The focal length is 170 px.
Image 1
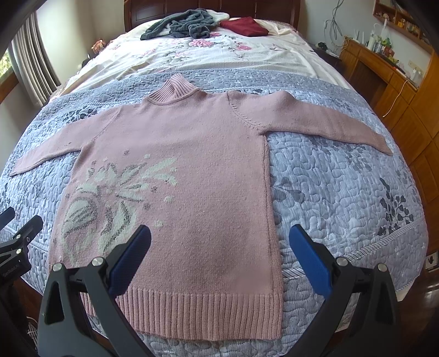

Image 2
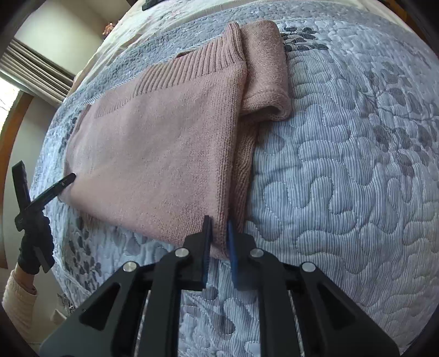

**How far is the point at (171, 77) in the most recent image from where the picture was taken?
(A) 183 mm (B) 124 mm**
A

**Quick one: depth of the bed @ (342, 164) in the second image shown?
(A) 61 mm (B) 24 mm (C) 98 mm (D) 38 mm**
C

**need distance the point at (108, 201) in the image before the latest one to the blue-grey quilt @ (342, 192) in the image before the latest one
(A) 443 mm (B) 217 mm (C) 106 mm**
A

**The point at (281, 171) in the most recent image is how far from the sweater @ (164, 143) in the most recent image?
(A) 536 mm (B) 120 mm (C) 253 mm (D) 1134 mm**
B

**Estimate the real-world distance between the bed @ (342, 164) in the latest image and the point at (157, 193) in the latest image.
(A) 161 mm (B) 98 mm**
A

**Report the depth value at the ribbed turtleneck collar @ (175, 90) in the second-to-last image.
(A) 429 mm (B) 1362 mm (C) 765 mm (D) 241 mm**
A

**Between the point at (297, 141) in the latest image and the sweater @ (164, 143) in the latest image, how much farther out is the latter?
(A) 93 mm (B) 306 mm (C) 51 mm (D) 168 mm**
C

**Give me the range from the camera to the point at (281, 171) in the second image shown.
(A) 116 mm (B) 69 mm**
A

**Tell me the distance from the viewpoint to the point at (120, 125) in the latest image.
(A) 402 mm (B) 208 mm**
B

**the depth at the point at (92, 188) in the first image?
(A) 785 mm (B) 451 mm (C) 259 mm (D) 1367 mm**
C

